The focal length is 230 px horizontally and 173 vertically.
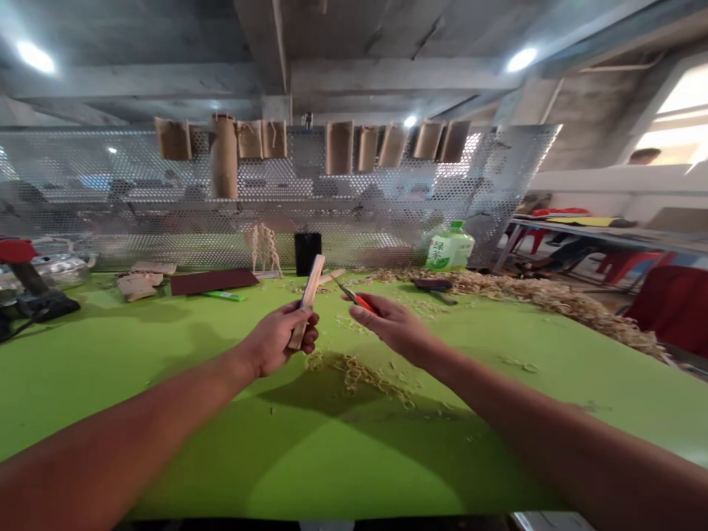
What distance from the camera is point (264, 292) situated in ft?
1.867

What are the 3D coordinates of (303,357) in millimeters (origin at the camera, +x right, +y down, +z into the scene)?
(-81, 196, 366)

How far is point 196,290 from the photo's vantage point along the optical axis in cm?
53.7

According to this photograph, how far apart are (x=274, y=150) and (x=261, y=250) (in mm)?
342

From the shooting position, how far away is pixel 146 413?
175 millimetres

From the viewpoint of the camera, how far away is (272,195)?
4568 mm

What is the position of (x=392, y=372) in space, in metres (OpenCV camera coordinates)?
(0.054, 0.206, 0.365)

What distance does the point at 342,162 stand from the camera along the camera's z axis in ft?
1.998

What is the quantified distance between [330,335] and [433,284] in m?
0.353

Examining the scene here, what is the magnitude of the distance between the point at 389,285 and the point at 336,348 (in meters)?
0.337

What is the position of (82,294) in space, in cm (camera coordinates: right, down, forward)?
(-69.9, 10.1, 45.2)

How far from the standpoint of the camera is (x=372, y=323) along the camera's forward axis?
29.9 cm

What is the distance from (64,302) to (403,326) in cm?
68.6

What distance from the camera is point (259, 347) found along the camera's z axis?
0.252 m

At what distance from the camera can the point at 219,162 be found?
0.490 meters

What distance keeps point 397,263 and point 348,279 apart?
0.232m

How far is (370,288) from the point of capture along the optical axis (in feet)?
2.178
